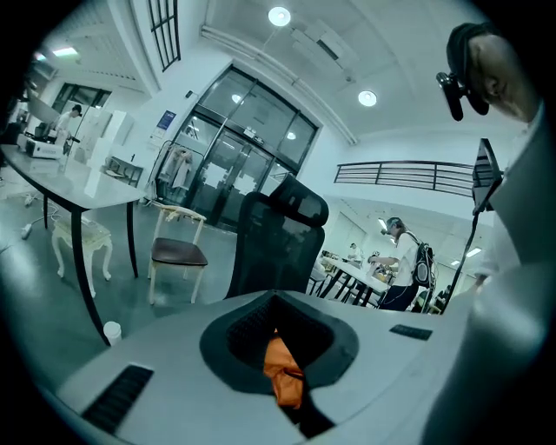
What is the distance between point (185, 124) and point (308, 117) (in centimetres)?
388.3

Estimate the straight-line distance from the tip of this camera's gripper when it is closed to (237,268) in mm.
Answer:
424

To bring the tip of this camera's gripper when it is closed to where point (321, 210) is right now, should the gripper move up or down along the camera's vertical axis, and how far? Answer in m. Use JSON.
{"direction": "up", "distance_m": 0.113}

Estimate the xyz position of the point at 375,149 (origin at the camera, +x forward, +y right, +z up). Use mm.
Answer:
(3438, 3249, 2432)

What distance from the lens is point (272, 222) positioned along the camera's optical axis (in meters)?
0.567

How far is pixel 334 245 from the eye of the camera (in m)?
5.860

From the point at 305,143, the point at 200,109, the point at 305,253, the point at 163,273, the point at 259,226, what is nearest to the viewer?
the point at 259,226

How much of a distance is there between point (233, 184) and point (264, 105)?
106.29 inches

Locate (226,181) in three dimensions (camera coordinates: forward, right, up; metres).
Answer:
(3.286, -1.369, 1.093)

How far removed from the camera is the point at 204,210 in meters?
3.208

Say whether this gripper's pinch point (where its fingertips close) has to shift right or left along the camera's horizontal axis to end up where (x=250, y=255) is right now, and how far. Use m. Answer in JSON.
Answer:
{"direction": "left", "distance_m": 0.117}

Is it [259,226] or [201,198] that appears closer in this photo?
[259,226]

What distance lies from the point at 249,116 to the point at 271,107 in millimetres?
838

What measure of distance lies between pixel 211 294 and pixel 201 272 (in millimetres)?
424

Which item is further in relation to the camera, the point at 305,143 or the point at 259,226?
the point at 305,143

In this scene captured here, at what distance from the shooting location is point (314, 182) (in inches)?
167.71

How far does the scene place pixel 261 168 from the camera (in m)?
3.638

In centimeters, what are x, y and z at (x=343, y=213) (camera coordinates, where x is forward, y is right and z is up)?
(559.4, 298.3, 40.1)

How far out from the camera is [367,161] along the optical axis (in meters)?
3.555

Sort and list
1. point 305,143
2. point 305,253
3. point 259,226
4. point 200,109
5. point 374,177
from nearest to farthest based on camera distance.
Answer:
point 259,226 < point 305,253 < point 200,109 < point 374,177 < point 305,143

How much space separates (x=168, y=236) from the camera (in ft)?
5.839

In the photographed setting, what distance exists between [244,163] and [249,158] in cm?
21.5

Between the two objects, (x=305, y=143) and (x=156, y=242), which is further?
(x=305, y=143)

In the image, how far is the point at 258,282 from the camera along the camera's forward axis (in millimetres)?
530

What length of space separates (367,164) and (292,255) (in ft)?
14.777

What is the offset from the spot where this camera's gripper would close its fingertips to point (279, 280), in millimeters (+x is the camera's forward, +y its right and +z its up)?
(483, -1, -222)

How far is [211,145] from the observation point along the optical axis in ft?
9.376
